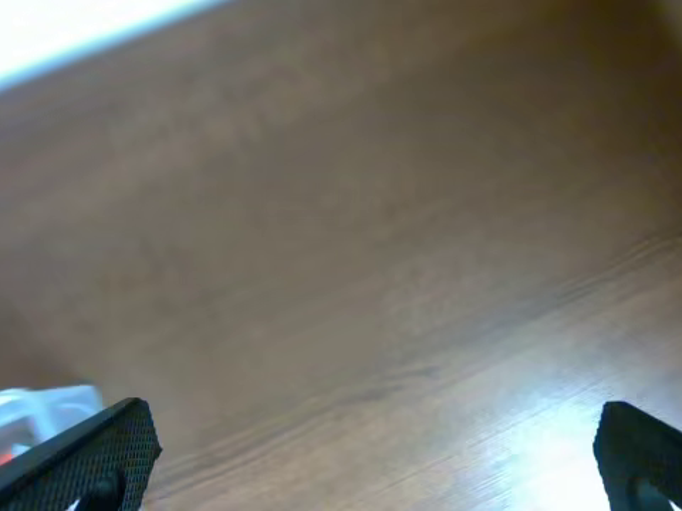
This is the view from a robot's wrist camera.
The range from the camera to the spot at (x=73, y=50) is 0.455 meters.
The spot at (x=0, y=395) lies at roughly 0.323 meters from the camera.
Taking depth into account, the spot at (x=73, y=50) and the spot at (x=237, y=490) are 0.438 meters apart.
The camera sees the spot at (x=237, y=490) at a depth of 0.408 meters.
